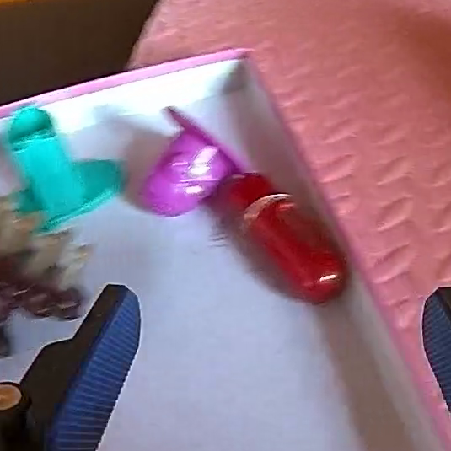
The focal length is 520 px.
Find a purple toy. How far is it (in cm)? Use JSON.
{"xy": [183, 179], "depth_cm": 24.6}
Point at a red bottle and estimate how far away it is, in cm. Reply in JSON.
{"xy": [292, 250], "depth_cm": 22.3}
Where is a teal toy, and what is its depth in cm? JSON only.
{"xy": [56, 174], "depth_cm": 24.2}
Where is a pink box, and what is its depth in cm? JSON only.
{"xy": [107, 90], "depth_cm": 30.6}
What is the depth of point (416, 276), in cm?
23.8
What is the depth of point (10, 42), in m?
0.483
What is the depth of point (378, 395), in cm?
19.3
